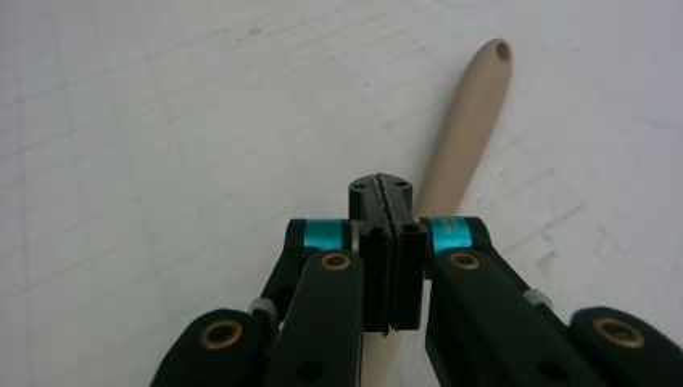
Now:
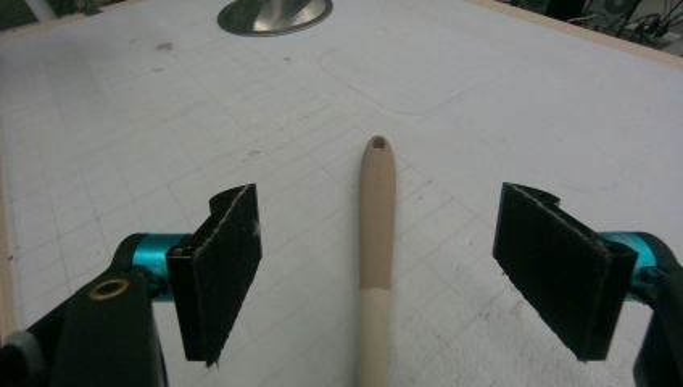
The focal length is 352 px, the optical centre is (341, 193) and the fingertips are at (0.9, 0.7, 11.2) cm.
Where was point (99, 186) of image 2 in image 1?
[70, 49]
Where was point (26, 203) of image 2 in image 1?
out of view
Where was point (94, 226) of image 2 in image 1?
[57, 94]
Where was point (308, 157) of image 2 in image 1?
[317, 44]
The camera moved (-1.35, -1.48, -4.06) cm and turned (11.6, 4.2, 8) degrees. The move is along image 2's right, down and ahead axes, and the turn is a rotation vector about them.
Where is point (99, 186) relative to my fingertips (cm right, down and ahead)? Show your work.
In image 1: (70, 49)
Lens distortion: small
With the camera's turn undone = (70, 49) rotated by (-11.6, -4.2, -8) degrees = (29, 161)
Shift in x = 29 - 99 = -70 px
Pixels from centre = 29 - 341 = -312 px
Depth = (focal length * move right - pixels from centre * move ahead) / shift = (352 * (-1.35) - (-312) * (-4.06)) / (-70) = (-475.2 - 1266.72) / (-70) = -1741.92 / (-70) = 24.9 cm
Right of the camera ≈ -17.3 cm
Down from the camera ≈ -0.5 cm
From the fingertips = (right, down, depth) - fingertips = (-17.3, -0.5, 24.9) - (0.9, 0.7, 11.2) = (-18.2, -1.2, 13.7) cm
Between the fingers? no
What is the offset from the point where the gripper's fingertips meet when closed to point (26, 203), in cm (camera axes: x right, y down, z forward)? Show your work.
In image 1: out of view, so can't triangulate
Depth by eye ≈ 24.4 cm
Right of the camera ≈ -22.1 cm
Down from the camera ≈ 0.8 cm
From the fingertips = (right, down, depth) - fingertips = (-22.1, 0.8, 24.4) - (0.9, 0.7, 11.2) = (-23.0, 0.1, 13.2) cm
Between the fingers? no
